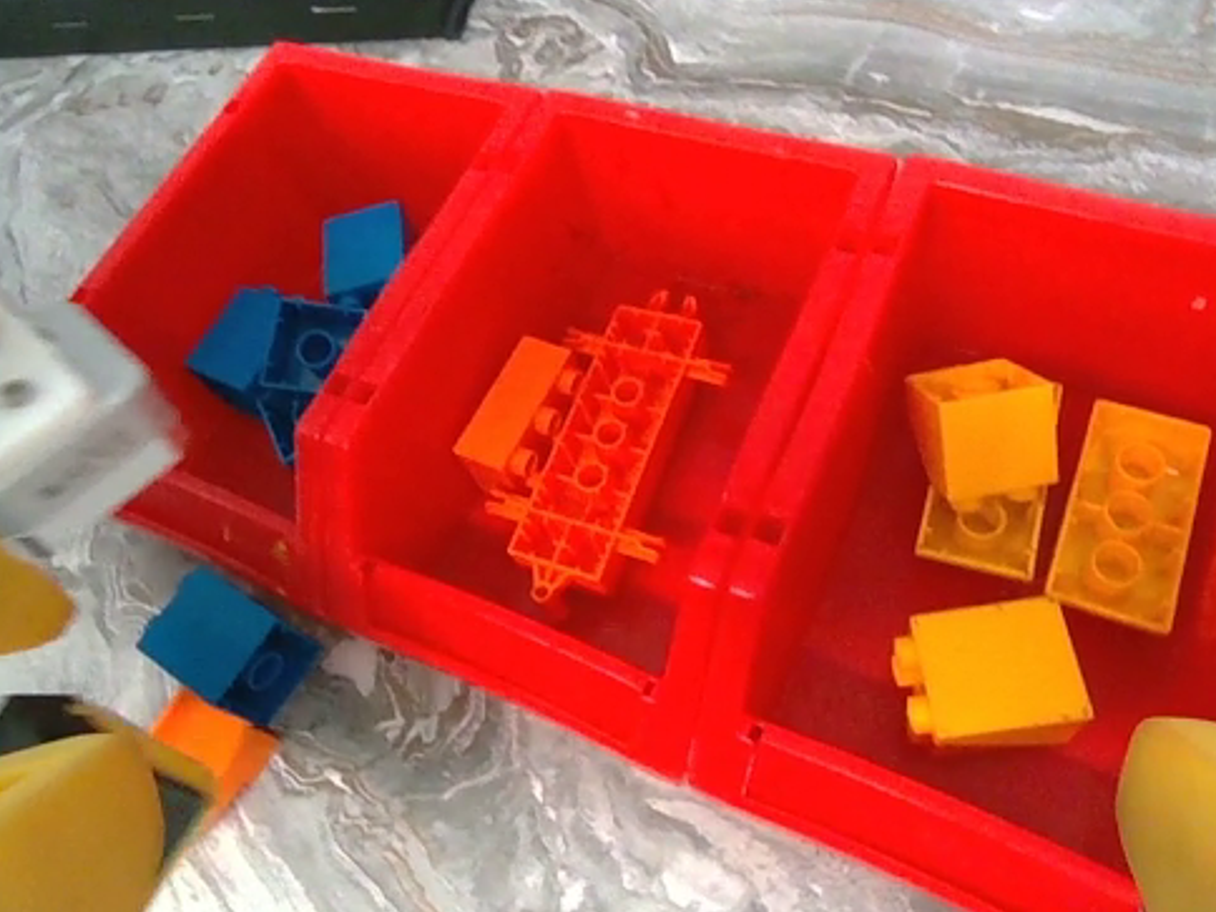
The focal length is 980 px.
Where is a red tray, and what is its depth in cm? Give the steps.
Position in the image: (840, 267)
Opposite edges: (594, 737), (865, 150)
Size in the image = √((865 - 594)² + (737 - 150)²) = 647 px
Actual size ≈ 18.1 cm
Distance from the camera = focal length × actual size / size in the image = 980 × 18.1 / 647 = 27.4 cm
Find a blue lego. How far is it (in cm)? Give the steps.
Position in the image: (227, 644)
Opposite edges: (167, 606), (293, 693)
Size in the image = √((293 - 167)² + (693 - 606)²) = 153 px
Actual size ≈ 4.9 cm
Distance from the camera = focal length × actual size / size in the image = 980 × 4.9 / 153 = 31.4 cm
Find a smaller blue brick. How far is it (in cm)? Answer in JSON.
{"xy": [232, 352], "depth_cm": 35.8}
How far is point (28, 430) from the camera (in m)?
0.19
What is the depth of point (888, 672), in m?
0.28
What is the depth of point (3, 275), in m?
0.46
